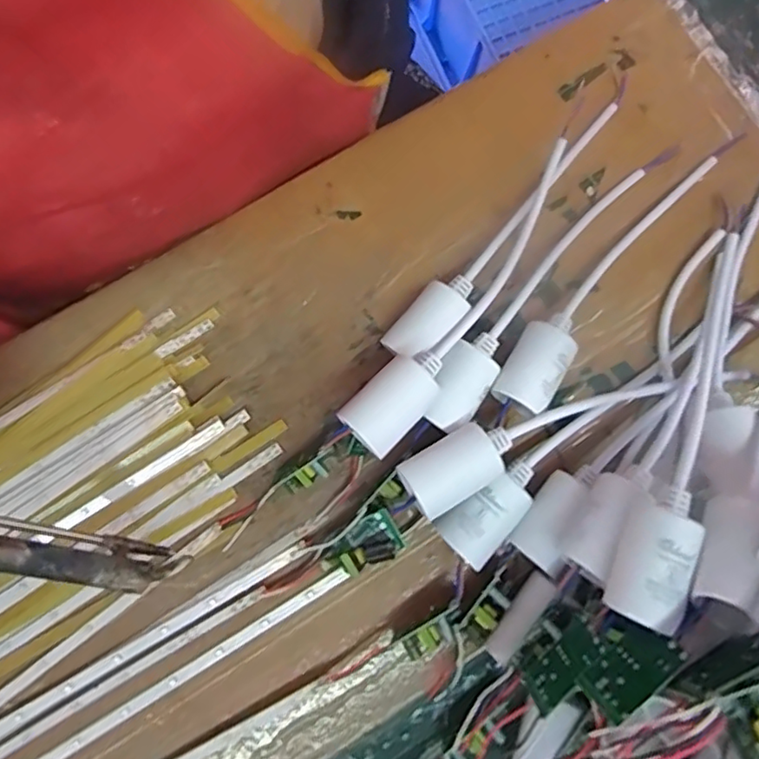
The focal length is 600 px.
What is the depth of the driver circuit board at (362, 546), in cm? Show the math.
Endpoints: (322, 563), (399, 527)
Physical span: about 4.1 cm
Apparent span = sqrt((399 - 322)^2 + (563 - 527)^2) = 85 px
Depth = focal length * physical span / apparent span = 600 * 4.1 / 85 = 28.9 cm
